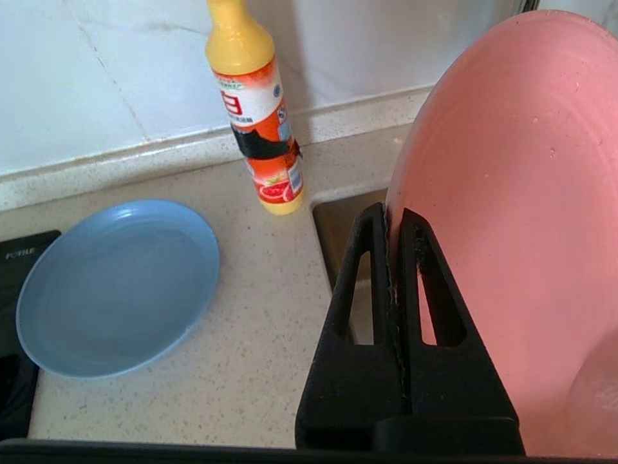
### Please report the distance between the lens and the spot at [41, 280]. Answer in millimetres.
453 mm

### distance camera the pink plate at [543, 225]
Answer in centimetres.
18.3 cm

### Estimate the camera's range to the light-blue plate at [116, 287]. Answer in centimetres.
45.5 cm

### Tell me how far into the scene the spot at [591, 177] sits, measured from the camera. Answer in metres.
0.185 m

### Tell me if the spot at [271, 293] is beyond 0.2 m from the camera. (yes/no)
yes

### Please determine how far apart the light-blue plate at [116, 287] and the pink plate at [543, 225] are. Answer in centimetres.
41.4 cm

